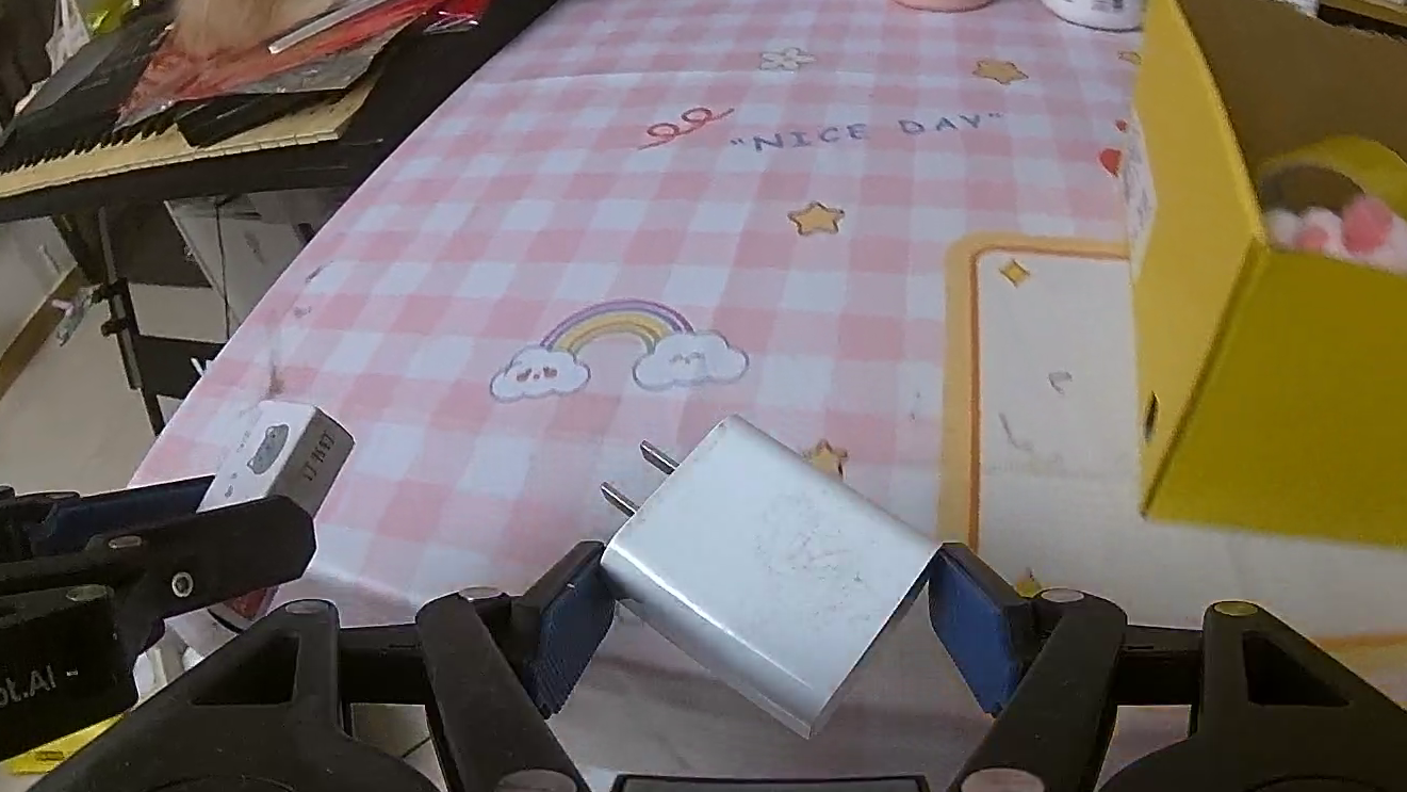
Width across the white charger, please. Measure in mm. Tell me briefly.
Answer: Around 44 mm across.
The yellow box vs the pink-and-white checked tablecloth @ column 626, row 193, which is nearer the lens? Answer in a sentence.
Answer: The nearer one is the yellow box.
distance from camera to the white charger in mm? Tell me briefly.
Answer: 124 mm.
